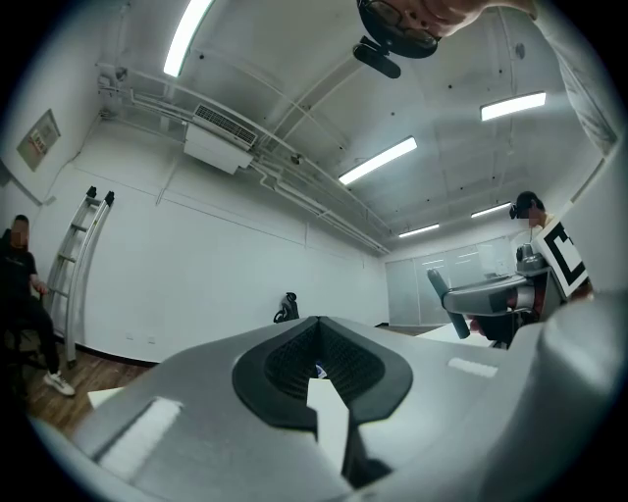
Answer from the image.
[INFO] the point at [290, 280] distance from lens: 9.39 m
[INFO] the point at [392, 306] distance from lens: 17.26 m
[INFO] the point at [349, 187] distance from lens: 12.55 m
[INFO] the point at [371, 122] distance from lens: 6.68 m
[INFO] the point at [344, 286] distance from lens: 13.15 m
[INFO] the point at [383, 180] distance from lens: 11.44 m
